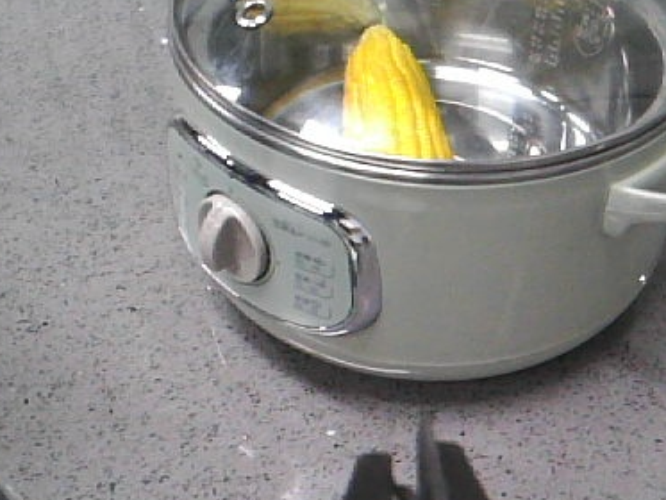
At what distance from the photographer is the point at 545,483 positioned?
37.6 cm

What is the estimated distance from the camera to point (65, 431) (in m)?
0.404

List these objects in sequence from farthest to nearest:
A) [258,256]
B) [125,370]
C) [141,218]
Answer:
1. [141,218]
2. [125,370]
3. [258,256]

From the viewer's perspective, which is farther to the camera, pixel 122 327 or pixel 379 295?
pixel 122 327

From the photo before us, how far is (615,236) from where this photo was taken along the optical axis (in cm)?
34.6

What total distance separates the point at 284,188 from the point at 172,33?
0.098 metres

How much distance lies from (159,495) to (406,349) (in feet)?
0.399

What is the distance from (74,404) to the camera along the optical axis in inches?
16.32

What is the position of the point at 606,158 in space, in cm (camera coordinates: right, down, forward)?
(10.2, -3.4, 32.2)

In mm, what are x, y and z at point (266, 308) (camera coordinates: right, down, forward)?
(-28, 25, 375)

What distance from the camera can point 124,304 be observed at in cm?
45.9

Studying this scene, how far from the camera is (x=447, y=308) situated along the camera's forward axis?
0.353 m

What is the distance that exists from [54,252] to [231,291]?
0.475ft

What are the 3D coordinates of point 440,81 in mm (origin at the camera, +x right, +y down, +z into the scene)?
(59, -92, 482)

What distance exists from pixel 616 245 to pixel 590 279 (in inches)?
0.71

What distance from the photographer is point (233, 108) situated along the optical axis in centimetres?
34.6

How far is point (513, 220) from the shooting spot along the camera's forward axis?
32.5cm

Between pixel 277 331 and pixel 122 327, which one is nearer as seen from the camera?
pixel 277 331

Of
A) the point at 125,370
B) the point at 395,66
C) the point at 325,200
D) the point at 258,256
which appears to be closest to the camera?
the point at 325,200

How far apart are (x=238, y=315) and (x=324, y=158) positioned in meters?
0.153

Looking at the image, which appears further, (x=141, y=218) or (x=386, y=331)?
(x=141, y=218)

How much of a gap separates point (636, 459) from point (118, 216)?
0.306 metres

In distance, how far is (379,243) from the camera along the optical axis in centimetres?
33.4
